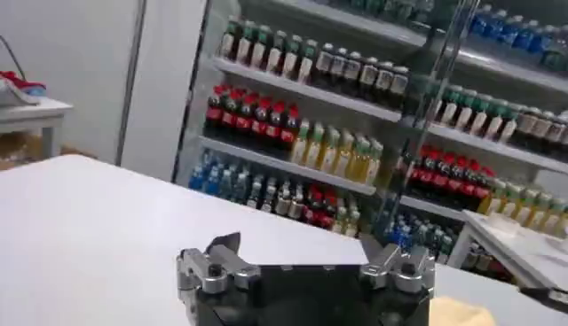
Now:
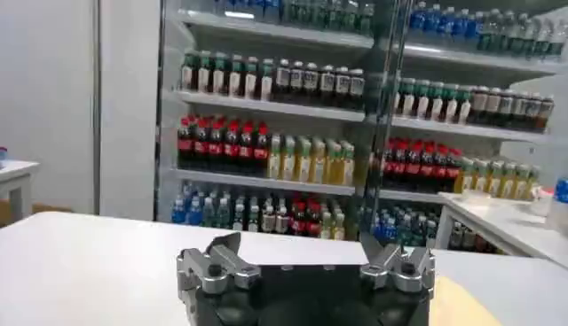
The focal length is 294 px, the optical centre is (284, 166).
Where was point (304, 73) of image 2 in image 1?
[347, 62]
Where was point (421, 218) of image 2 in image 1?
[437, 232]
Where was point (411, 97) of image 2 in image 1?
[454, 105]
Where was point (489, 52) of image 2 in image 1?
[550, 72]
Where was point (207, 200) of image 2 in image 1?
[226, 172]
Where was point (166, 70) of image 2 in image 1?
[207, 35]
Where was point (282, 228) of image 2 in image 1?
[295, 215]
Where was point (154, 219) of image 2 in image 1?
[173, 180]
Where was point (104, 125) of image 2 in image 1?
[138, 80]
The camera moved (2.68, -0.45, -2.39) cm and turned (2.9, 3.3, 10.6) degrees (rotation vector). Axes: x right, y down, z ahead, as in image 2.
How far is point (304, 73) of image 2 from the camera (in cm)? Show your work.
In image 1: (347, 62)
Lens distortion: small
Corrected for the turn = (347, 62) rotated by (-2.9, -3.3, -10.6) degrees = (310, 71)
Parallax in x = 310 - 304 = 6 px, too small to triangulate
Depth: about 138.9 cm
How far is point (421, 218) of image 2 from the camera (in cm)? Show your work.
In image 1: (437, 232)
Lens distortion: small
Corrected for the turn = (437, 232) rotated by (-2.9, -3.3, -10.6) degrees = (428, 218)
Parallax in x = 428 - 421 = 7 px, too small to triangulate
Depth: about 150.2 cm
